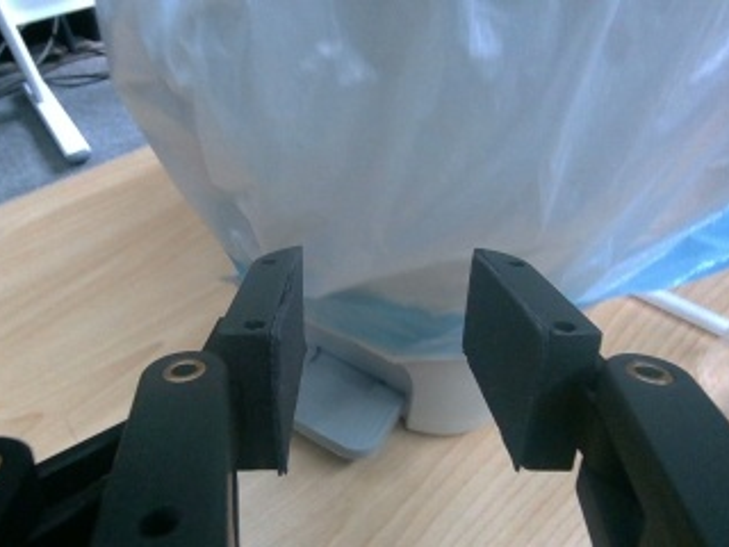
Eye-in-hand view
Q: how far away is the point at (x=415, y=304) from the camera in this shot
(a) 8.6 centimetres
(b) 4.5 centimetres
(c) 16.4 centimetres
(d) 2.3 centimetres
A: (c)
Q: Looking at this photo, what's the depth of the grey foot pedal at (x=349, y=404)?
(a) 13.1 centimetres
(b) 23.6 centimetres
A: (b)
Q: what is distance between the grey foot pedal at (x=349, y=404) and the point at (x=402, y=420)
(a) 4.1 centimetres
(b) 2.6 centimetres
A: (a)
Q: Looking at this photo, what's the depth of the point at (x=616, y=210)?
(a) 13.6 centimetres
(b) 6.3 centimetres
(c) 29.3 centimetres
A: (a)
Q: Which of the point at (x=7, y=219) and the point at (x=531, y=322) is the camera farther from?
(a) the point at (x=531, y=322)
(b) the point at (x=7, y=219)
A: (b)
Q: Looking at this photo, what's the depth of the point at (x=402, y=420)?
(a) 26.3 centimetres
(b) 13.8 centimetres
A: (a)
